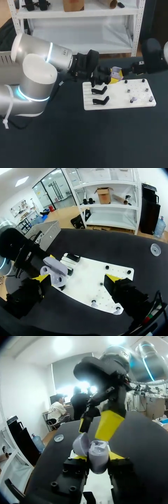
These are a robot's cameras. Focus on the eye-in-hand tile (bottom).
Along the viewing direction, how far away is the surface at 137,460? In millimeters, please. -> 177 millimeters.
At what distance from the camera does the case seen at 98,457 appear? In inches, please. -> 3.0 inches.
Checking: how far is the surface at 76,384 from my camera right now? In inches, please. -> 96.1 inches.
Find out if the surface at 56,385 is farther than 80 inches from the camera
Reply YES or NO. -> YES.
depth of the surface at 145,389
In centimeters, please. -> 136.4 centimeters.
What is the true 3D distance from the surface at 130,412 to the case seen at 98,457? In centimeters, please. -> 62.2 centimeters.
